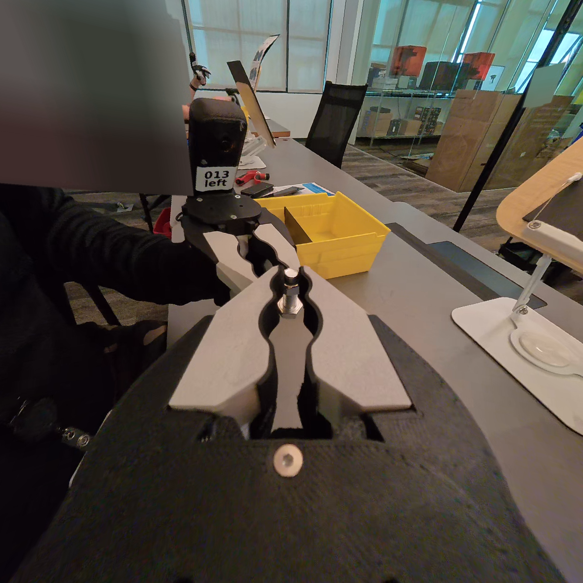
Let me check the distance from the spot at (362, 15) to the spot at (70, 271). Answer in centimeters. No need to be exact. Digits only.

578

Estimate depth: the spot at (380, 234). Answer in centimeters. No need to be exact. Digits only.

49

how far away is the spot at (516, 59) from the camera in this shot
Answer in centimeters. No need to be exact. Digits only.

411

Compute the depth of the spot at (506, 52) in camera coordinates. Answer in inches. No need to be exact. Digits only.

161

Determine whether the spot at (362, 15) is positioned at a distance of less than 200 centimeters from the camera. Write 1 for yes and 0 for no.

0

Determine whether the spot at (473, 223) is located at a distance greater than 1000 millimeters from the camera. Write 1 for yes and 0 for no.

1

